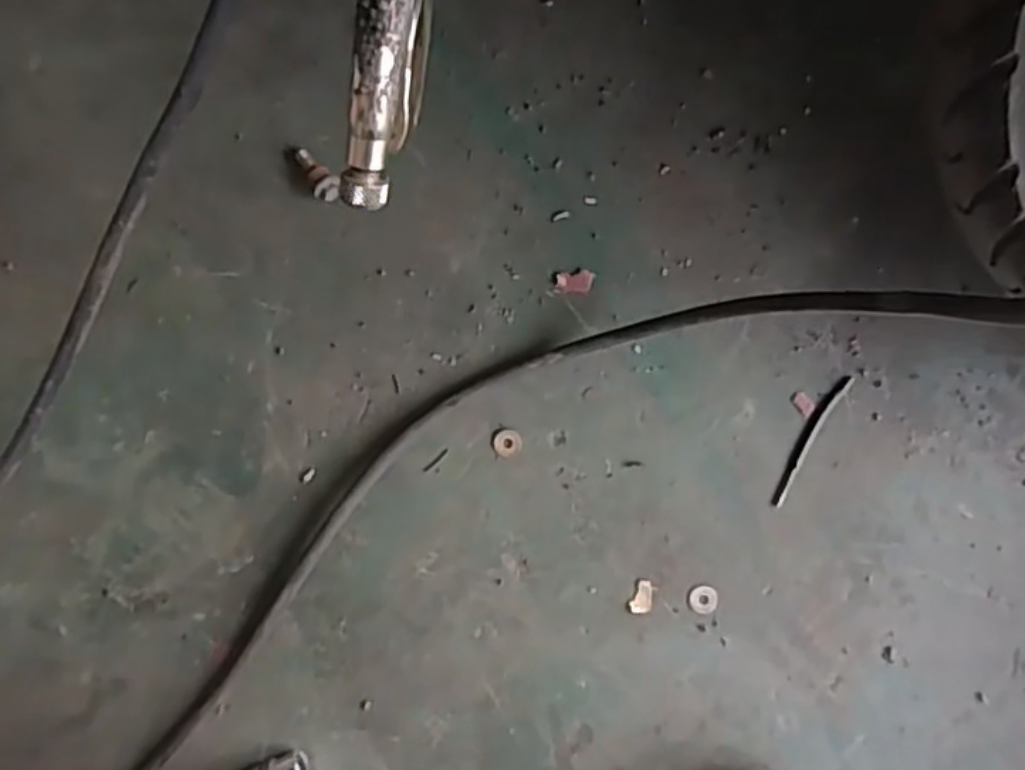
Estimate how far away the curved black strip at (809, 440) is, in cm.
52.2
